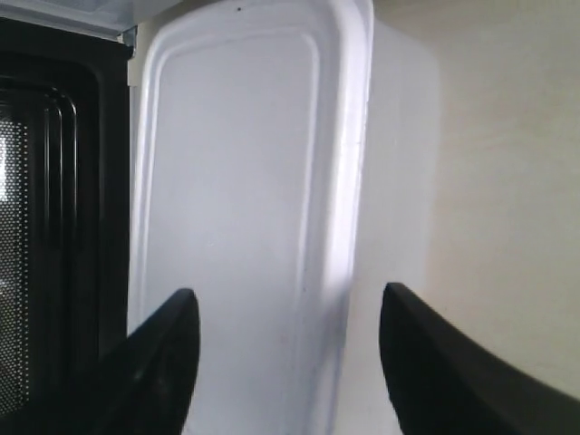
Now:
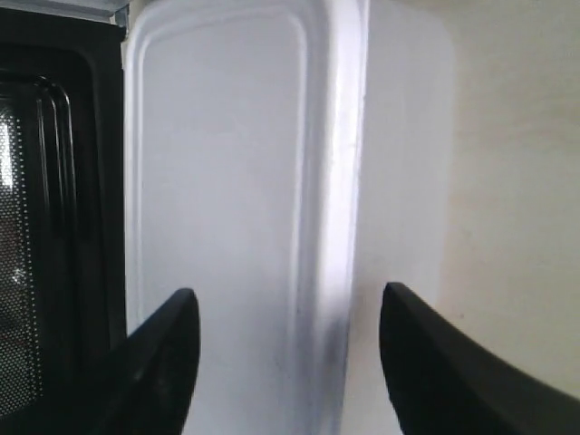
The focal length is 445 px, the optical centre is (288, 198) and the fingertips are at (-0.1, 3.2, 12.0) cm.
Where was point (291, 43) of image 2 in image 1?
[304, 59]
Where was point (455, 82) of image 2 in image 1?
[439, 100]
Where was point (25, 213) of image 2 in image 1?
[26, 223]
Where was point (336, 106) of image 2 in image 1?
[345, 108]
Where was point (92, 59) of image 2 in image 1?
[100, 74]
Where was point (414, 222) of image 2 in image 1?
[404, 222]
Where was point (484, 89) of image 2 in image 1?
[464, 106]
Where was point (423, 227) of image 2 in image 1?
[412, 227]
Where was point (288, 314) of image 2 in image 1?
[293, 305]
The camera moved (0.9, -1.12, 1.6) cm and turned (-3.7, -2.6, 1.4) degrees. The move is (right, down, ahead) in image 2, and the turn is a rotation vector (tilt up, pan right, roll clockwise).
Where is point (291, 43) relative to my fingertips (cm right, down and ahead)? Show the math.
In image 1: (304, 59)
Lens distortion: small
With the camera's turn undone = (304, 59) rotated by (3.7, 2.6, -1.4) degrees = (321, 26)
Parallax in x = 321 - 291 = 30 px
Pixels from centre = 321 - 288 = 33 px
Depth = (focal length · move right - pixels from centre · move ahead) / parallax = (445 · 0.9 - 33 · 1.6) / 30 = (400.5 - 52.8) / 30 = 347.7 / 30 = 11.6 cm
Right of the camera = (x - centre x) · depth / focal length = (291 - 288) · 11.6 / 445 = 0.1 cm
Down from the camera = (y - centre y) · depth / focal length = (43 - 198) · 11.6 / 445 = -4.0 cm
From the fingertips = (right, down, depth) - fingertips = (0.1, -4.0, 11.6) - (-0.1, 3.2, 12.0) = (0.2, -7.2, -0.4) cm
Between the fingers? no
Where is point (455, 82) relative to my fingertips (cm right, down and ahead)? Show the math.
In image 1: (439, 100)
Lens distortion: small
With the camera's turn undone = (439, 100) rotated by (3.7, 2.6, -1.4) degrees = (462, 63)
Parallax in y = 63 - 82 = -19 px
Pixels from centre = 63 - 198 = -135 px
Depth = (focal length · move down - pixels from centre · move ahead) / parallax = (445 · (-1.12) - (-135) · 1.6) / (-19) = (-498.4 - (-216)) / (-19) = -282.4 / (-19) = 14.9 cm
Right of the camera = (x - centre x) · depth / focal length = (455 - 288) · 14.9 / 445 = 5.6 cm
Down from the camera = (y - centre y) · depth / focal length = (82 - 198) · 14.9 / 445 = -3.9 cm
From the fingertips = (right, down, depth) - fingertips = (5.6, -3.9, 14.9) - (-0.1, 3.2, 12.0) = (5.7, -7.1, 2.9) cm
Between the fingers? no
